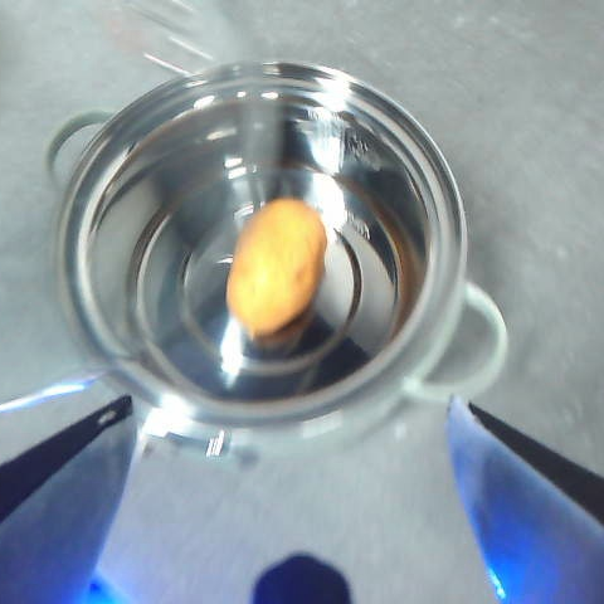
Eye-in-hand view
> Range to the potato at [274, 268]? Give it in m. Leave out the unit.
0.344
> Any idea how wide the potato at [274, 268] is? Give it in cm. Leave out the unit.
5.7
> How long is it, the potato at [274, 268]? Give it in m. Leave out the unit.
0.093
